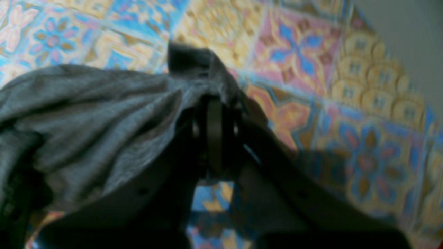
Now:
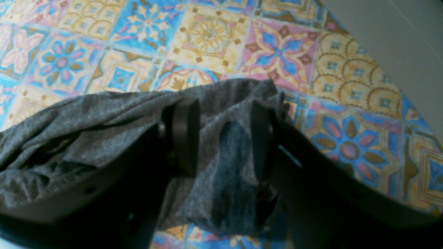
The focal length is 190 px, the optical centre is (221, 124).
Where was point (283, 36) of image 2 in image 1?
[302, 31]
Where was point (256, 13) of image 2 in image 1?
[274, 1]
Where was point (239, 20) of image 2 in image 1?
[254, 8]
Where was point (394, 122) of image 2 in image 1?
[417, 136]
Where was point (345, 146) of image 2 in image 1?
[362, 158]
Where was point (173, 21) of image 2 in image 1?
[180, 3]
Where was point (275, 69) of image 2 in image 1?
[291, 67]
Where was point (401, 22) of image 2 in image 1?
[433, 26]
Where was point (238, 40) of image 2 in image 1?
[252, 31]
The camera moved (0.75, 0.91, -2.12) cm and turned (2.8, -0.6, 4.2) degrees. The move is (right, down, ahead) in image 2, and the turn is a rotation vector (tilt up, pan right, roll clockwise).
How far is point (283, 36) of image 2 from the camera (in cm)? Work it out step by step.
Match in image 1: (302, 31)
Lens distortion: small
With the camera's turn undone = (302, 31) rotated by (-2.8, 0.6, -4.2) degrees = (296, 36)
Parallax in x = 296 − 283 = 13 px
Pixels from centre = 296 − 221 = 75 px
Depth = (focal length × move right − pixels from centre × move ahead) ÷ parallax = (190 × 0.75 − 75 × (-2.12)) ÷ 13 = (142.5 − (-159)) ÷ 13 = 301.5 ÷ 13 = 23.2 cm
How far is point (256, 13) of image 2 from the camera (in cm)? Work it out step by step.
Match in image 1: (274, 1)
Lens distortion: small
With the camera's turn undone = (274, 1) rotated by (-2.8, 0.6, -4.2) degrees = (266, 10)
Parallax in x = 266 − 256 = 10 px
Pixels from centre = 266 − 221 = 45 px
Depth = (focal length × move right − pixels from centre × move ahead) ÷ parallax = (190 × 0.75 − 45 × (-2.12)) ÷ 10 = (142.5 − (-95.4)) ÷ 10 = 237.9 ÷ 10 = 23.8 cm
